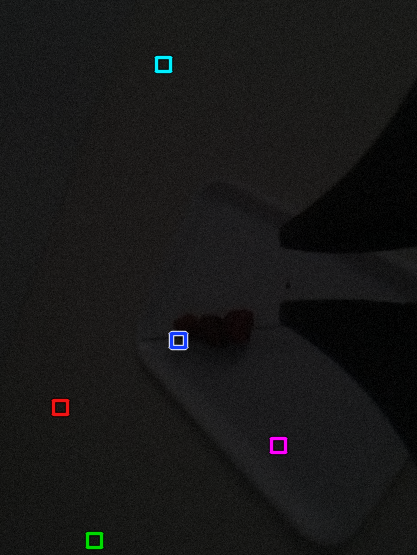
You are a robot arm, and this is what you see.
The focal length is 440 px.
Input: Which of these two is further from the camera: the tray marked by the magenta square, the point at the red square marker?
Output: the point at the red square marker
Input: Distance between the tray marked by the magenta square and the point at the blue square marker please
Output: approximately 0.130 m
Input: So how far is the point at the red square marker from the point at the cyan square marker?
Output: approximately 0.411 m
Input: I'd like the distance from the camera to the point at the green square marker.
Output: approximately 0.461 m
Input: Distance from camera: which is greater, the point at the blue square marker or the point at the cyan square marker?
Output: the point at the cyan square marker
